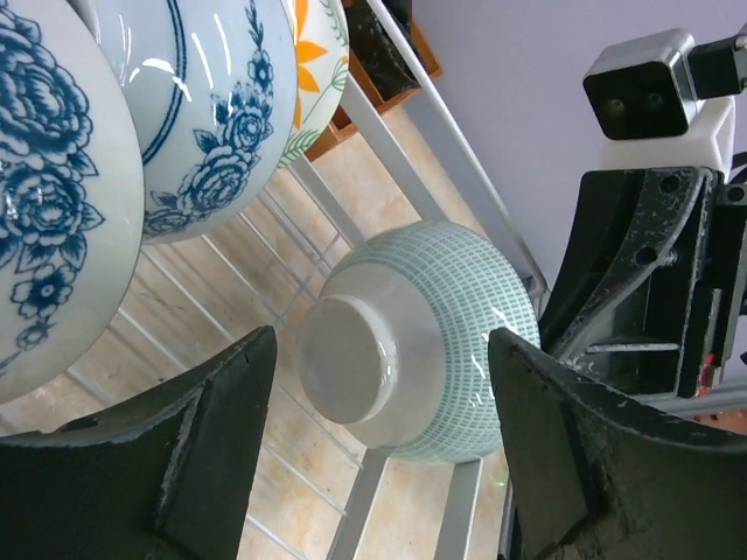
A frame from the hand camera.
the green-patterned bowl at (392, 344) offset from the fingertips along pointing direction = 0.5 centimeters
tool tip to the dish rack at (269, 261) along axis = 11.5 centimeters
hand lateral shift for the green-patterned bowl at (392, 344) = Right 0.4 centimeters
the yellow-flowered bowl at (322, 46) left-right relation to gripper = Left
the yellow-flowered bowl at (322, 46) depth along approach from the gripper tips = 10.7 centimeters
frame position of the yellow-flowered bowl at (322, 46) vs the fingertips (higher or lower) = Higher
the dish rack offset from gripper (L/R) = Left 7.3 centimeters
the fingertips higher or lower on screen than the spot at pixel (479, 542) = Higher
